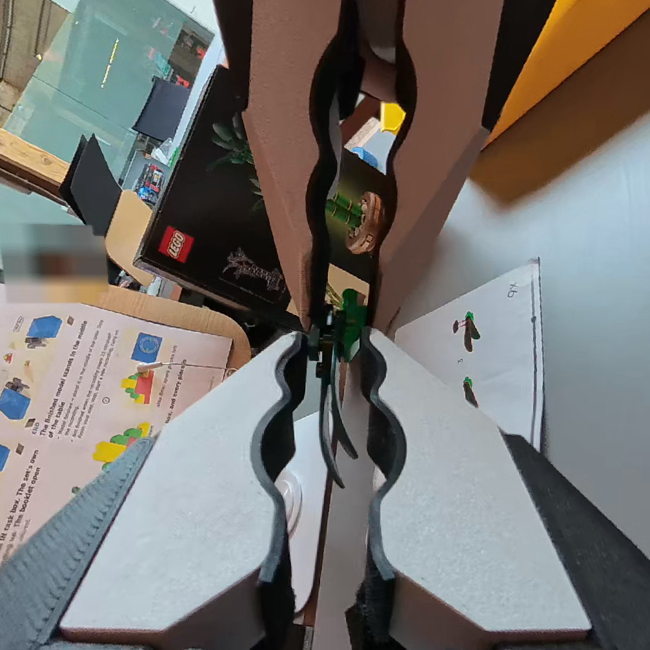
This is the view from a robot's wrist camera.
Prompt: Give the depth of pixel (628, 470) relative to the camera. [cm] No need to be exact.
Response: 30 centimetres

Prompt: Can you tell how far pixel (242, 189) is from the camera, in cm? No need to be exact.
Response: 50 centimetres

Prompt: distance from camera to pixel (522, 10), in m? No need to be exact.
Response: 0.14 metres

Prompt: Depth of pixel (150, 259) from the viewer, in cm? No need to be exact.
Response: 47 centimetres

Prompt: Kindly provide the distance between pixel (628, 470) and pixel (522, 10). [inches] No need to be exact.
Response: 10 inches

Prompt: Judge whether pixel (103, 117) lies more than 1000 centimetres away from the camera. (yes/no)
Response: No

